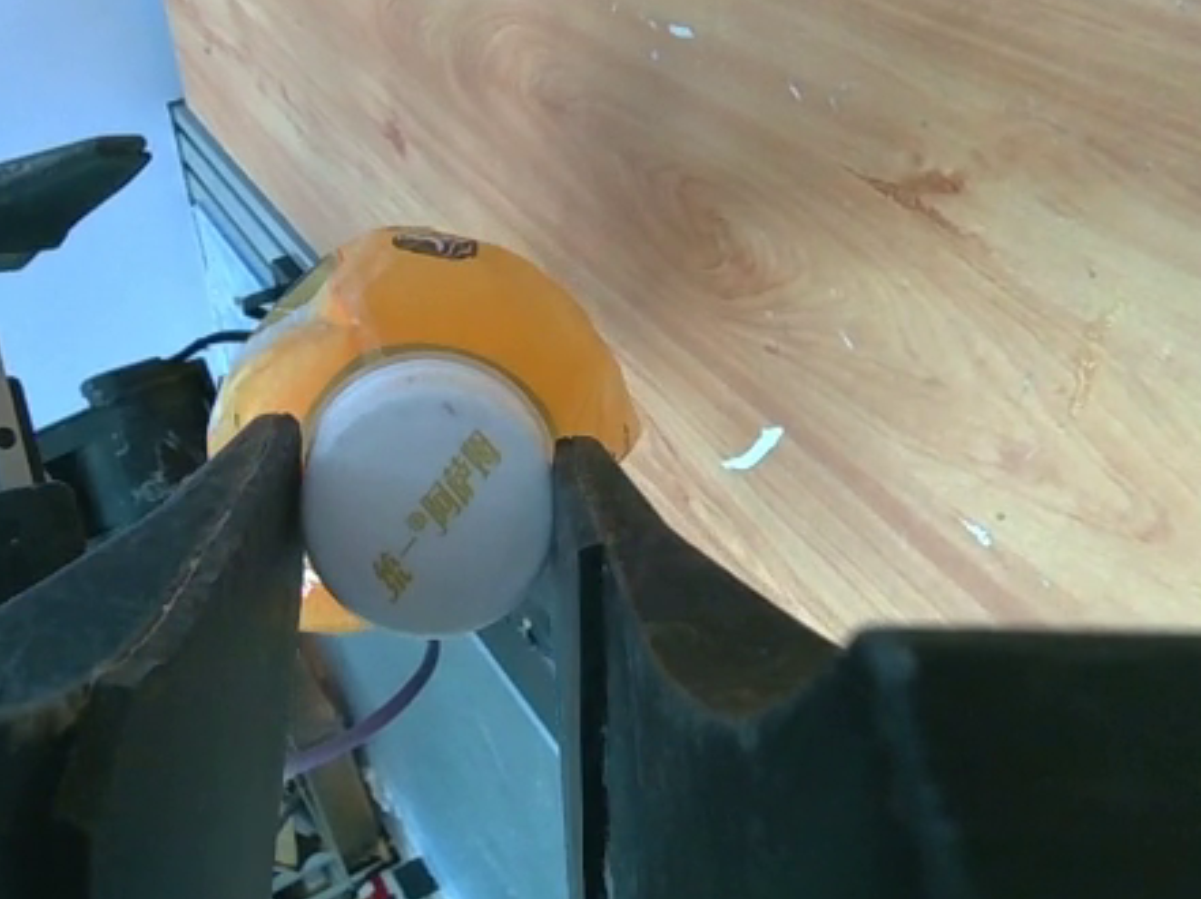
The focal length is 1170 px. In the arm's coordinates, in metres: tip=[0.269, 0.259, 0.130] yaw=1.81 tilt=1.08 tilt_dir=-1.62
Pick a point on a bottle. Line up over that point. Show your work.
Bottle: pixel (428, 352)
Spot straight below the gripper: (579, 389)
Offset right in the picture: about -0.003 m
Offset up in the picture: about 0.011 m
Picture right, in the arm's axes = (cos(yaw), sin(yaw)) = (cos(1.81), sin(1.81)) = (-0.237, 0.972)
Picture up, in the arm's axes = (-sin(yaw), cos(yaw)) = (-0.972, -0.237)
Move = offset right * picture right + offset up * picture up = -0.003 * (-0.237, 0.972) + 0.011 * (-0.972, -0.237) = (-0.010, -0.006) m
New position = tip + move = (0.269, 0.259) + (-0.010, -0.006) = (0.259, 0.253) m
Length of the move = sqrt((-0.010)^2 + (-0.006)^2) = 0.012 m
Lined up already (within 0.02 m)? 0.012 < 0.02, so yes
